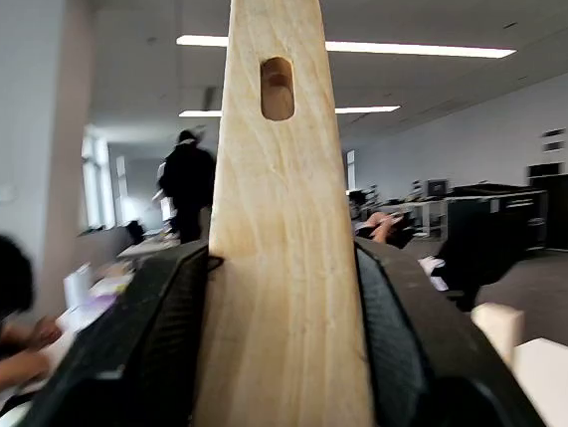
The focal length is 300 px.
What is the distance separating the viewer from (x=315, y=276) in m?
0.078

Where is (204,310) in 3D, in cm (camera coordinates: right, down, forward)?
(-2.0, 2.4, 7.5)

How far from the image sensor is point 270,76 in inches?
4.33

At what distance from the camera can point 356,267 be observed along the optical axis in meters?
0.081

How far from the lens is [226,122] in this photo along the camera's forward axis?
98 millimetres

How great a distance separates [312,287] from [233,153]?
4.7 centimetres

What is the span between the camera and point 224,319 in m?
0.073

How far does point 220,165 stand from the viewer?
9.3 centimetres

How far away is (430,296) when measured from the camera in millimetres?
61

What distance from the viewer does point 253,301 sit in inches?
2.96

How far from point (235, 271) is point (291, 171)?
0.034 m

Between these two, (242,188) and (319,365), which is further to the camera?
(242,188)

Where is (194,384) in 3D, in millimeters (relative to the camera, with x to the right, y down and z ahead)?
(-21, 40, 68)

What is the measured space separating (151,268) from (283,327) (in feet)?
0.112

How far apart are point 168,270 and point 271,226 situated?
3.0 cm

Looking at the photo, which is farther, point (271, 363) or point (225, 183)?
point (225, 183)

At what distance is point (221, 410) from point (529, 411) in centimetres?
5.6

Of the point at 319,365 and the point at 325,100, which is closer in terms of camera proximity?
the point at 319,365

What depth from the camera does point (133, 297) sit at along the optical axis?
0.061 meters

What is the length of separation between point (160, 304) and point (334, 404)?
44mm

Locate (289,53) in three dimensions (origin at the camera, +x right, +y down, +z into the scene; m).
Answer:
(0.002, -0.057, 0.110)
